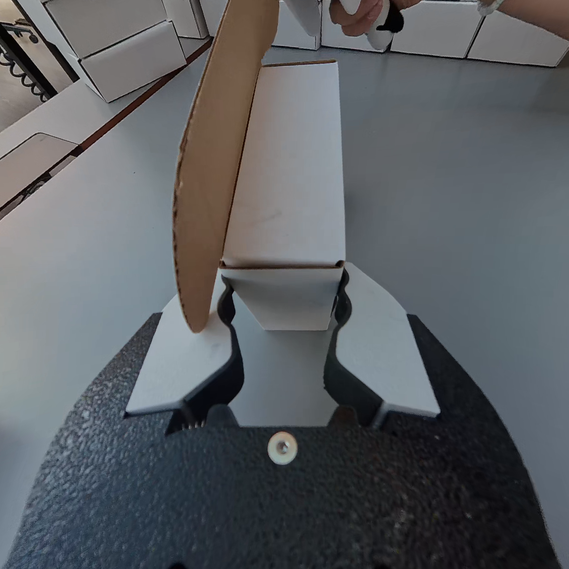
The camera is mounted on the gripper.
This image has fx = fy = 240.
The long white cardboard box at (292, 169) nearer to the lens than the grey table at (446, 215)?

yes

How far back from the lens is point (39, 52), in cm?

232.0

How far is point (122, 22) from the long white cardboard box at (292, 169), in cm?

45.3

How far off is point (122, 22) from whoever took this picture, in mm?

338

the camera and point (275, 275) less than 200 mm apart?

yes

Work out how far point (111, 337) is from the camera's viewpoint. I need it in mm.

202

